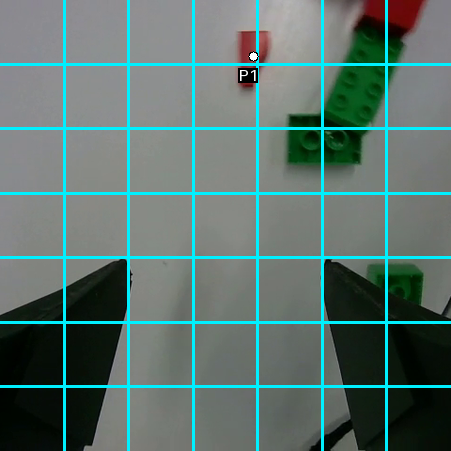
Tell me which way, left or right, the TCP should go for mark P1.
right
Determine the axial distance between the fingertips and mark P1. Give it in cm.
about 14.9 cm
